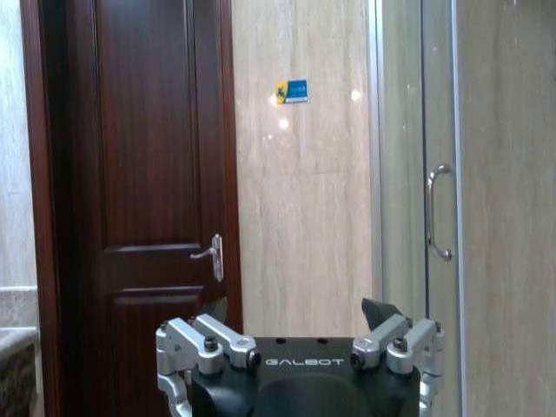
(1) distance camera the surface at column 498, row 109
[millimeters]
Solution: 1073 millimeters
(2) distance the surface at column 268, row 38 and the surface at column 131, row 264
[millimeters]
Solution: 891 millimeters
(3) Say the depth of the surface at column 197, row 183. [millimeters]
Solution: 1168 millimeters
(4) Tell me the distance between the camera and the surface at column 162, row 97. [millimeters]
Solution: 1163 millimeters
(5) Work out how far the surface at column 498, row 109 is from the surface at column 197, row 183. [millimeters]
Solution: 1202 millimeters
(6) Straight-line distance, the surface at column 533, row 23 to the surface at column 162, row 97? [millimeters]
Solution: 1467 millimeters
